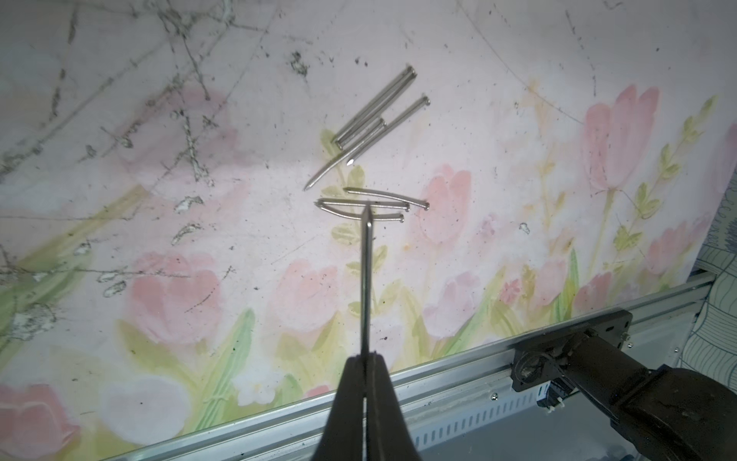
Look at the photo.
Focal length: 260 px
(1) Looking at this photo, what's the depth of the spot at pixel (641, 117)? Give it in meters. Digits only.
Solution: 0.27
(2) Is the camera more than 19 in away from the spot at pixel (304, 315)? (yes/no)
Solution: no
